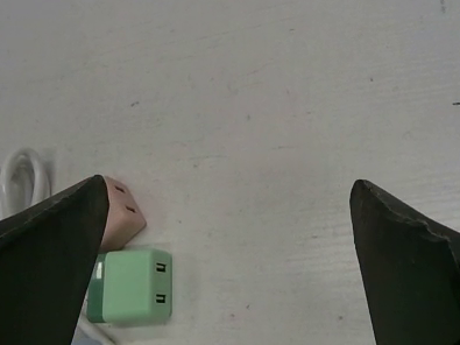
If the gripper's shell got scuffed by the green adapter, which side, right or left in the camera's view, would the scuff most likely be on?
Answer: left
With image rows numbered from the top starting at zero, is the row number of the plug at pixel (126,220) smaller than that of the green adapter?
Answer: yes
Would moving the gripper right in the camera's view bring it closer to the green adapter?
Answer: no
